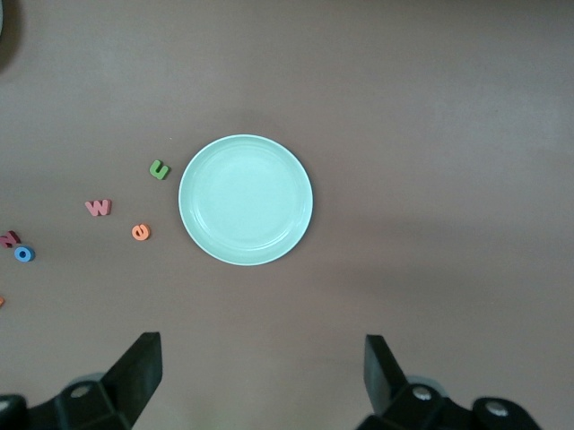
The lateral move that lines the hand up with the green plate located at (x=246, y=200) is 5.2 centimetres left.
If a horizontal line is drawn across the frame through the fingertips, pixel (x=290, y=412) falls below it.
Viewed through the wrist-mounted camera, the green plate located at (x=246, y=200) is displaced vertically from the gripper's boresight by 4.1 centimetres up.
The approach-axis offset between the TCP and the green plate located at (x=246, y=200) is 37.9 centimetres.
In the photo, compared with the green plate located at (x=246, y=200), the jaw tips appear lower.
